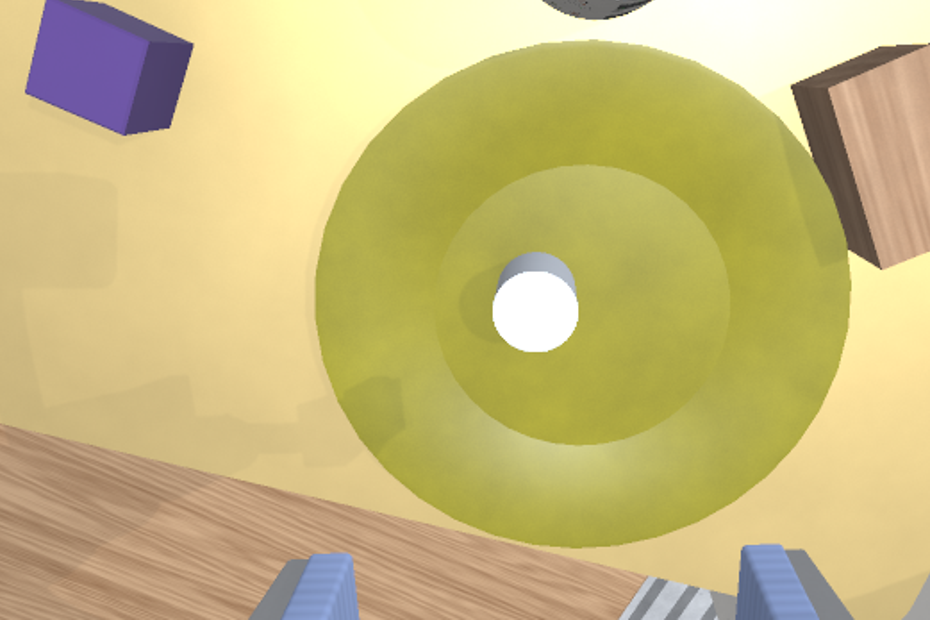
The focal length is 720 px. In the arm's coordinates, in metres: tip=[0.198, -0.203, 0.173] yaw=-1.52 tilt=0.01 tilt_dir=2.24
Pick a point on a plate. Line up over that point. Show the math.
Plate: pixel (654, 267)
Where the gripper would land: (547, 308)
Gap right in the picture: about 0.049 m
Gap up in the picture: about 0.008 m
Picture right, in the arm's axes = (cos(yaw), sin(yaw)) = (cos(-1.52), sin(-1.52)) = (0.051, -0.999)
Picture up, in the arm's axes = (-sin(yaw), cos(yaw)) = (0.999, 0.051)
Move = gap right * picture right + gap up * picture up = 0.049 * (0.051, -0.999) + 0.008 * (0.999, 0.051) = (0.010, -0.049) m
Goal = tip + move = (0.198, -0.203) + (0.010, -0.049) = (0.208, -0.252) m
Distance to move = sqrt(0.010^2 + (-0.049)^2) = 0.050 m
Lined up to begin with (within 0.02 m)? 0.050 >= 0.02, so no
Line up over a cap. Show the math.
Cap: pixel (536, 302)
Where the gripper would land: (547, 308)
Gap right in the picture: about -0.004 m
Gap up in the picture: about 0.003 m
Picture right, in the arm's axes = (cos(yaw), sin(yaw)) = (cos(-1.52), sin(-1.52)) = (0.051, -0.999)
Picture up, in the arm's axes = (-sin(yaw), cos(yaw)) = (0.999, 0.051)
Move = gap right * picture right + gap up * picture up = -0.004 * (0.051, -0.999) + 0.003 * (0.999, 0.051) = (0.003, 0.004) m
Goal = tip + move = (0.198, -0.203) + (0.003, 0.004) = (0.201, -0.199) m
Distance to move = sqrt(0.003^2 + 0.004^2) = 0.005 m
Lined up to begin with (within 0.02 m)? 0.005 < 0.02, so yes
